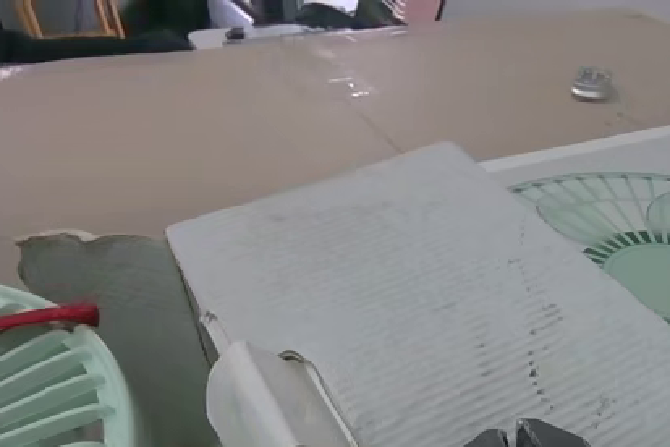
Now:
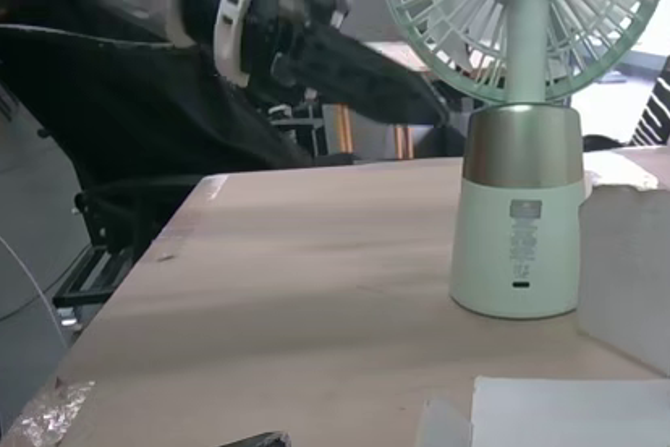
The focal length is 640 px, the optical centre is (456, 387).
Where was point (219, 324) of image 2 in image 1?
out of view
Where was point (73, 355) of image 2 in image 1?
out of view
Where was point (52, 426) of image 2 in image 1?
out of view
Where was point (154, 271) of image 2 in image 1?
out of view
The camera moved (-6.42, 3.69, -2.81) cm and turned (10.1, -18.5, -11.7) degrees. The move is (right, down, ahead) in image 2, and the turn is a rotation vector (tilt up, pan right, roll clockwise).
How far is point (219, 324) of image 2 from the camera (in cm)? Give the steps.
In image 1: out of view, so can't triangulate
Depth ≈ 33.8 cm
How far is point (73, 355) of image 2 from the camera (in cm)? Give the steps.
In image 1: out of view, so can't triangulate
Depth ≈ 31.0 cm
